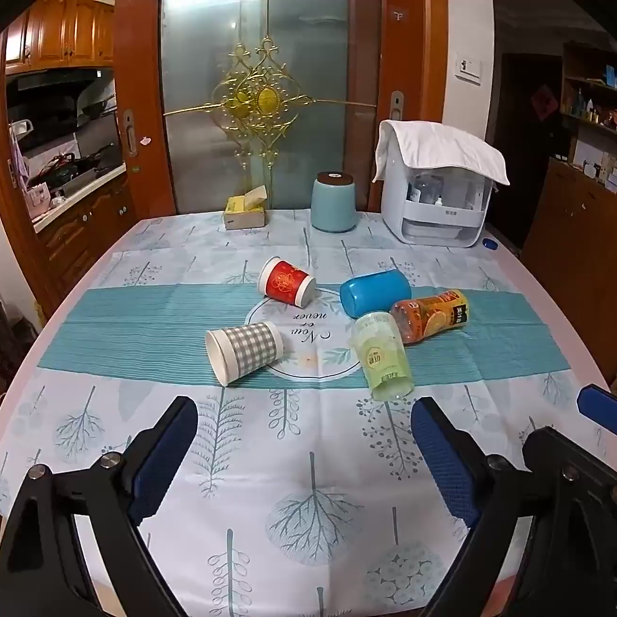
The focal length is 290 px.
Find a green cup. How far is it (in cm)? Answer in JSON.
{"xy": [377, 341], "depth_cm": 35.0}
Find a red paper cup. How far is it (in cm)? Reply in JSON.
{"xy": [282, 281], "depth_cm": 45.1}
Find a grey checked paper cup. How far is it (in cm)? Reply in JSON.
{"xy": [237, 352], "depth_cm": 32.7}
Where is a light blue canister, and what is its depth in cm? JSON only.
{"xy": [332, 202], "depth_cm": 64.0}
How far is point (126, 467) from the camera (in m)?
0.068
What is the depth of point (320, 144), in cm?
72.1
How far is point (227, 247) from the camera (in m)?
0.633
